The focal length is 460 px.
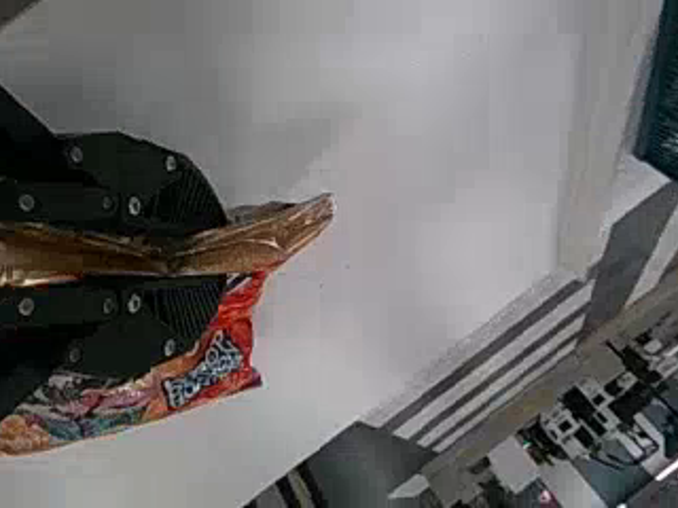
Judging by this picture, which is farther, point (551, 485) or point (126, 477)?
point (551, 485)

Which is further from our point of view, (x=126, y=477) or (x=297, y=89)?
(x=126, y=477)

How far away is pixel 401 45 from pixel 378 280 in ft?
0.706

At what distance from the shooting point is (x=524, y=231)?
50.7 cm

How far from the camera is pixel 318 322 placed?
1.361 feet

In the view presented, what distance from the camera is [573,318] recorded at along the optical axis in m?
4.498

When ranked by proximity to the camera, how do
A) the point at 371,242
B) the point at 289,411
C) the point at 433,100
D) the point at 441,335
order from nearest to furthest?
the point at 433,100 < the point at 371,242 < the point at 289,411 < the point at 441,335

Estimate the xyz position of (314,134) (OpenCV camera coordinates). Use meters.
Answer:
(-0.014, -0.070, 0.269)

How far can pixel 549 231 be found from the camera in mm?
548

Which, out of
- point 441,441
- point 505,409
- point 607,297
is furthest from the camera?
point 505,409

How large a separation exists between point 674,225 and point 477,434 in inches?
150.55

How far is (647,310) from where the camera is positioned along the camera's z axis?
18.867ft

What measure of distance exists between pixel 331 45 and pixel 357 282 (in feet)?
0.699

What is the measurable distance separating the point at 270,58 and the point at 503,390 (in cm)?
566.2

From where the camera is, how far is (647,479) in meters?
11.637

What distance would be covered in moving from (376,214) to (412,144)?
0.201ft

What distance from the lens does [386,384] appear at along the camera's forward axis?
0.609 m

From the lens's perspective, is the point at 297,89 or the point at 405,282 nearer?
the point at 297,89

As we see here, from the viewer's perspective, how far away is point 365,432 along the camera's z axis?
3.478m

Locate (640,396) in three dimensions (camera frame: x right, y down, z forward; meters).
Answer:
(5.736, 2.724, 8.330)

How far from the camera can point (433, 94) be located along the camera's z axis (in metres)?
0.294

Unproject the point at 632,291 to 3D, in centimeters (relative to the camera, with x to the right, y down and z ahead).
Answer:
(346.9, 43.9, 519.4)

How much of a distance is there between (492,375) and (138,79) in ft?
15.336
